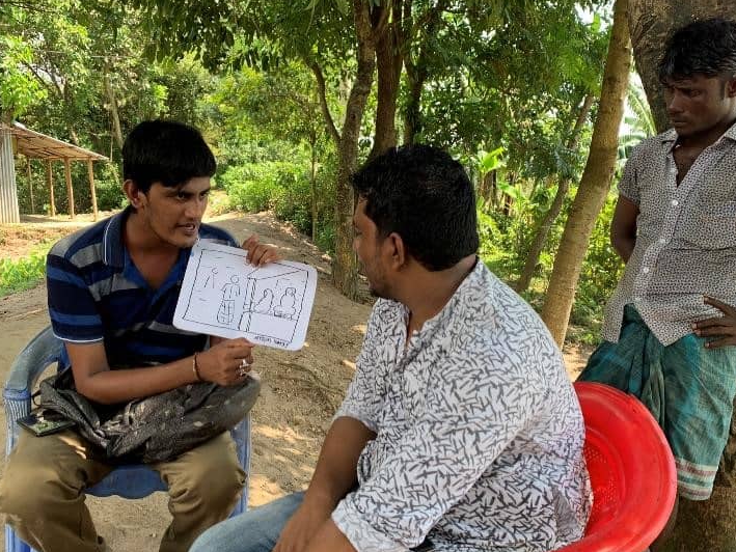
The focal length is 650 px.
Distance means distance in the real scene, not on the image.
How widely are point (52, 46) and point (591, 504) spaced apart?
16762mm

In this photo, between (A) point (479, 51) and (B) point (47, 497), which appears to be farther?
(A) point (479, 51)

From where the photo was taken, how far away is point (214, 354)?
1980mm

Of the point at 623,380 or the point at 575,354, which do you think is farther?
the point at 575,354

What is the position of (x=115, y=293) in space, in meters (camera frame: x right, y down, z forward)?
(-0.82, 0.06, 2.15)

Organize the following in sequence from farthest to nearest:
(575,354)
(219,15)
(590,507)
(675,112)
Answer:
(575,354)
(219,15)
(675,112)
(590,507)

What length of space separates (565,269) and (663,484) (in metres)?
3.21

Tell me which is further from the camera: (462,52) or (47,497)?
(462,52)

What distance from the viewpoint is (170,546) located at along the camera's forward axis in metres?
2.12

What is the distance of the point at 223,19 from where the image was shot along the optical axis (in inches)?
221

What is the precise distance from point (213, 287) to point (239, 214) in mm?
14860

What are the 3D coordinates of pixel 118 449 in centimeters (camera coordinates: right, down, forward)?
(-75, 53, 200)

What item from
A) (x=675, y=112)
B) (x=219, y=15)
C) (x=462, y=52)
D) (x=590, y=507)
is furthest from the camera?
(x=462, y=52)

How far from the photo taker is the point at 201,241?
2.18 metres

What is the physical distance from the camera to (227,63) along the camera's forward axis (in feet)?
19.7

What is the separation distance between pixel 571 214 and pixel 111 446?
3.31 m

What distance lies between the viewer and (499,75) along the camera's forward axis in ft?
22.1

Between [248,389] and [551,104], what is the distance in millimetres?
6414

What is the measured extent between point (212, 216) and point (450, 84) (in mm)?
10893

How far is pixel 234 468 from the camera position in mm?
2076

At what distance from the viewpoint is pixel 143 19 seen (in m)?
5.53

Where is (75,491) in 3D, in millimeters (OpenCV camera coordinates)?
(-887, 653, 2003)

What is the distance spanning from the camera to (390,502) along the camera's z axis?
3.97 feet
